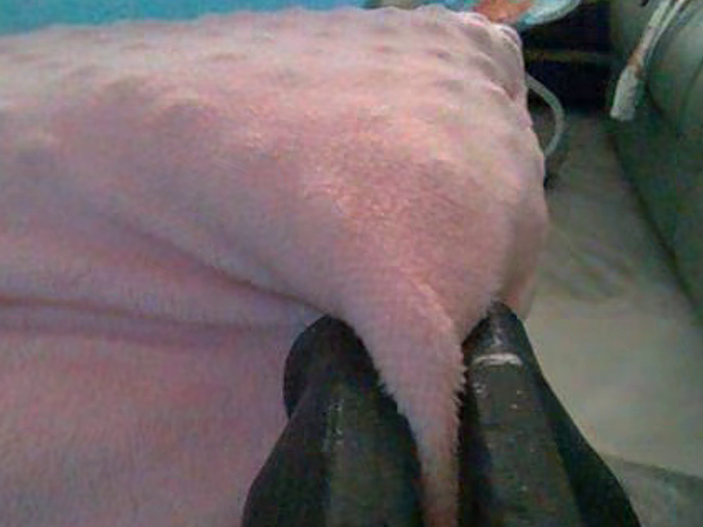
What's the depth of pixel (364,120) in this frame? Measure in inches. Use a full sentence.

The distance between the lens and pixel (364,120) is 3.9 inches.

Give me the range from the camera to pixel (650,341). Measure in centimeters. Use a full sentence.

Pixel (650,341) has a depth from the camera of 91.2 centimeters.

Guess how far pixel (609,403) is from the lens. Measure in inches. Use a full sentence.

Along the camera's viewing axis, pixel (609,403) is 32.5 inches out.

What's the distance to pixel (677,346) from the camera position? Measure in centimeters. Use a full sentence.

From the viewpoint of this photo, pixel (677,346) is 90.3 centimeters away.

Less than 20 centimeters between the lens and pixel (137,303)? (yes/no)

Yes

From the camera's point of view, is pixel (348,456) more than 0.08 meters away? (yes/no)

No

